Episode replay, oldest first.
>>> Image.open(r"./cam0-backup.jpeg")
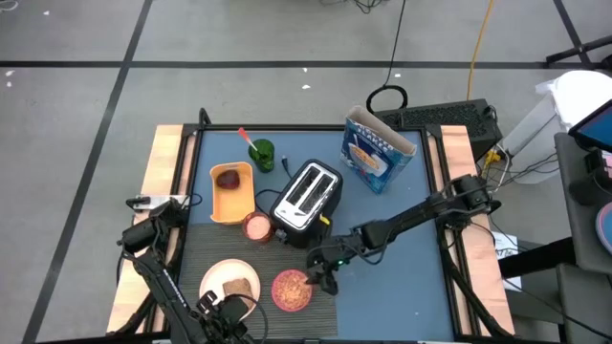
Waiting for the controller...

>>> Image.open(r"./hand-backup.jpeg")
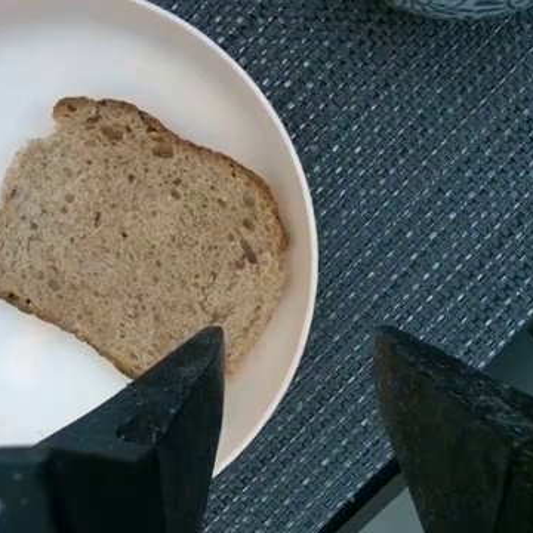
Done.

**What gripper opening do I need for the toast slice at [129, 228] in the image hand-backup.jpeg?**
4.3 in

